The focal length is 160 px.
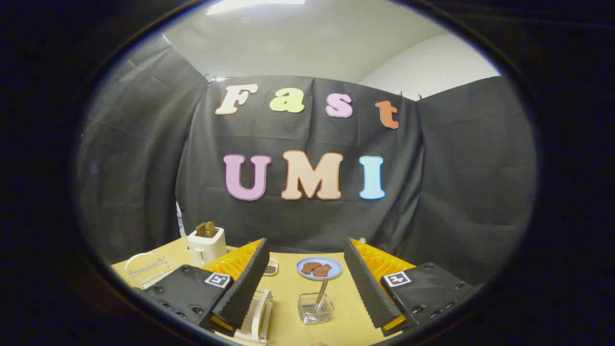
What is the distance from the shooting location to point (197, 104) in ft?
3.075

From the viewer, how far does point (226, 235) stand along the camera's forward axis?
837mm

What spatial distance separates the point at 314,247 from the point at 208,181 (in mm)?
827

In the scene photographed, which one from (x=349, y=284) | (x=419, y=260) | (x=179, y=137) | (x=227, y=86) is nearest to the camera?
(x=349, y=284)

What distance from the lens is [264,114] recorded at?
3.208 feet

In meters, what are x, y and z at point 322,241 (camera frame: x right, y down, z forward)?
(0.076, 0.433, 0.879)

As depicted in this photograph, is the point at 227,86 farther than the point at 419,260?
Yes

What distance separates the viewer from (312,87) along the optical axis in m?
1.046

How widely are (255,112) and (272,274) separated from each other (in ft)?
3.646

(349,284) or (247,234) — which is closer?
(349,284)

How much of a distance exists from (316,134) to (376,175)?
1.642 feet

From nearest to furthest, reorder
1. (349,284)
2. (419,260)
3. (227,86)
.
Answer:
1. (349,284)
2. (419,260)
3. (227,86)

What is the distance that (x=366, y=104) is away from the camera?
1.070 m

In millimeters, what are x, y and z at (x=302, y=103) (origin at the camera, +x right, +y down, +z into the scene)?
(-51, -629, 1019)

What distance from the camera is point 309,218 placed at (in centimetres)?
90.1

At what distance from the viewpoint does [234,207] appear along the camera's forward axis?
2.853 ft

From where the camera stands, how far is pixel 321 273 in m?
0.535

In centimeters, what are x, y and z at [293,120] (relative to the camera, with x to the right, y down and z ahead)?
(-11.2, -45.0, 98.8)

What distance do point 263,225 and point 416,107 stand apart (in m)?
1.679

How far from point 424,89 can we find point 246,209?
2.034m

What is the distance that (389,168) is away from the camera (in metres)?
0.996

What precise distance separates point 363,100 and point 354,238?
3.851 feet

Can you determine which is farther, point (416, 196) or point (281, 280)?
point (416, 196)
